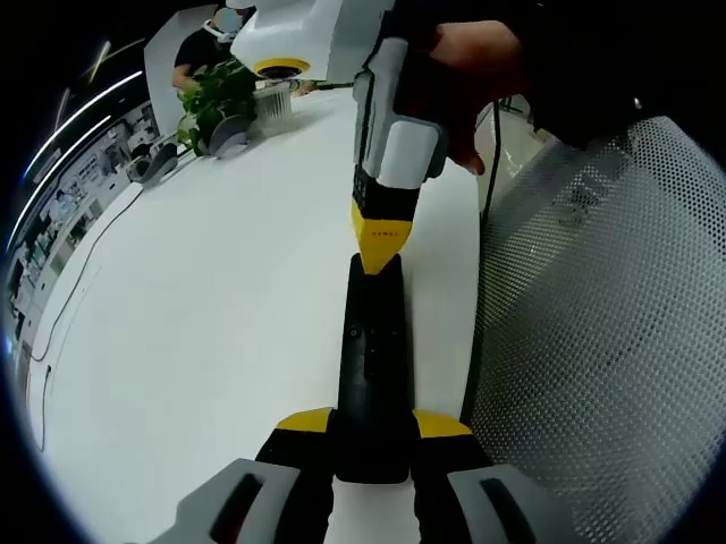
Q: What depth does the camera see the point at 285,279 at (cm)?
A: 17.8 centimeters
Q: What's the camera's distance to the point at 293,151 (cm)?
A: 34.5 centimeters
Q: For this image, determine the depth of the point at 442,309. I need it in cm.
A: 16.1 centimeters
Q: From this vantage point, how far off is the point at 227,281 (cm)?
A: 17.8 centimeters
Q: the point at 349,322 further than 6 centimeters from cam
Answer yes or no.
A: yes
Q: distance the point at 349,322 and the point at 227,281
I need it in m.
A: 0.122 meters
